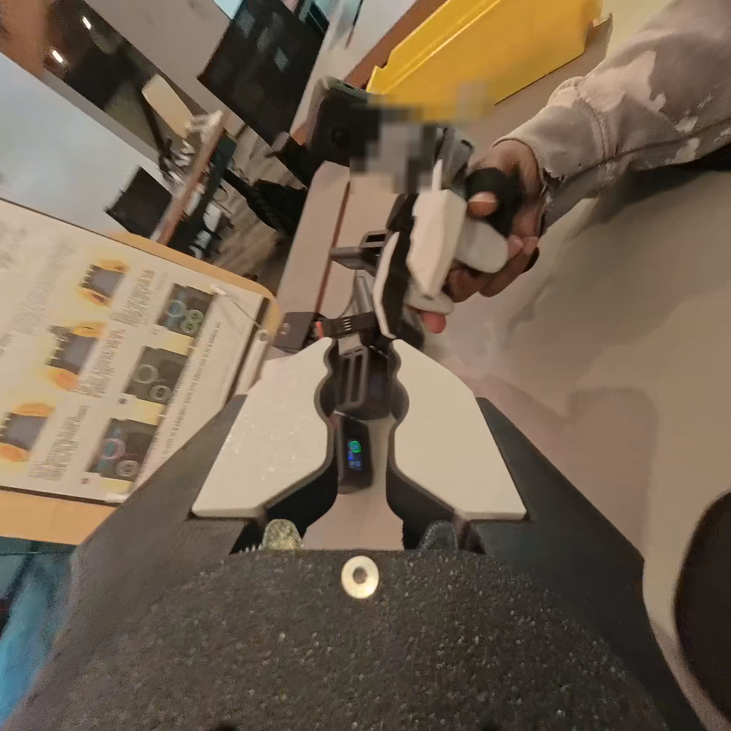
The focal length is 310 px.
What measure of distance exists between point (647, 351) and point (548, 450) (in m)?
0.098

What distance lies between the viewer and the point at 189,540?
0.057m

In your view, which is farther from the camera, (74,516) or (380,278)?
(74,516)

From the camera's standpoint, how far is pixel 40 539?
302 millimetres

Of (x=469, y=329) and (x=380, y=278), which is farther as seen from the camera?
(x=469, y=329)

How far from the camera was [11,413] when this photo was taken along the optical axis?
0.309 m

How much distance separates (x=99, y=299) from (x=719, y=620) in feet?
1.830

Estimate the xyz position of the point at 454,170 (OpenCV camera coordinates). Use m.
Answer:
(0.047, -0.103, 0.162)

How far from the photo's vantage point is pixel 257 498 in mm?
64

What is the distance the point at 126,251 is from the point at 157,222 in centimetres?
199.3

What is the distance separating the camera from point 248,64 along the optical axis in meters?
1.252

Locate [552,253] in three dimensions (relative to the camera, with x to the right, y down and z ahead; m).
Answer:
(0.179, -0.107, 0.294)

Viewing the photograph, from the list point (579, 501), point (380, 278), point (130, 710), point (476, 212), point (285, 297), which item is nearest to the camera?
point (130, 710)

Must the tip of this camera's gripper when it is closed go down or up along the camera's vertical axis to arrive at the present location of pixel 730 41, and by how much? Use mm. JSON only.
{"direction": "up", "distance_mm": 183}

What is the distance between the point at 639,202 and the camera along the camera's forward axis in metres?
0.259

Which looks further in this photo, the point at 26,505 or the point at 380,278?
the point at 26,505

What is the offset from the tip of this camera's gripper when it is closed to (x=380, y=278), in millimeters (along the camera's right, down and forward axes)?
(11, -49, 62)

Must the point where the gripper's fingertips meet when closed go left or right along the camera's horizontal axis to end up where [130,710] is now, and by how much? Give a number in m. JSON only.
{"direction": "left", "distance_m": 0.027}

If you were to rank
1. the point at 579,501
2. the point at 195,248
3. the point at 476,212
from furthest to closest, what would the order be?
the point at 195,248 → the point at 476,212 → the point at 579,501

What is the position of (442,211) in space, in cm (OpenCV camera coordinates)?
(3.8, -7.6, 15.1)

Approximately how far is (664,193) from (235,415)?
0.357 metres

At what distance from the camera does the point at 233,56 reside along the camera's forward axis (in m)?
1.231

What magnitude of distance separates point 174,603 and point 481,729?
44 mm

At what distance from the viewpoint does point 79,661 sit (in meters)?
0.043

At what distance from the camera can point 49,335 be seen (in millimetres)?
332

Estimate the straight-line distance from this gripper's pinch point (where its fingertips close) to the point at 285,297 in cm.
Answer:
55.5

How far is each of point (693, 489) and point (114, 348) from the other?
0.518 m
